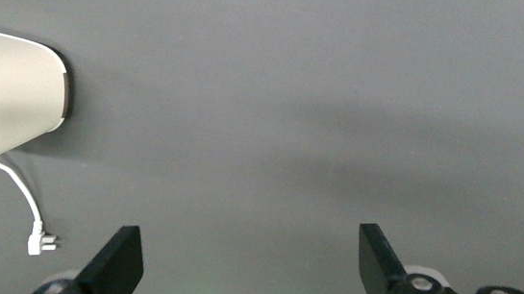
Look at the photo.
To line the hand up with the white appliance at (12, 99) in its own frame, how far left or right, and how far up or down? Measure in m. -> left by 0.302 m / up by 0.048 m
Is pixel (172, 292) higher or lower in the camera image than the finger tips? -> lower
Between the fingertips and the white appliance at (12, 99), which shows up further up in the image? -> the white appliance at (12, 99)
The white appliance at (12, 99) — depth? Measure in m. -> roughly 0.439 m
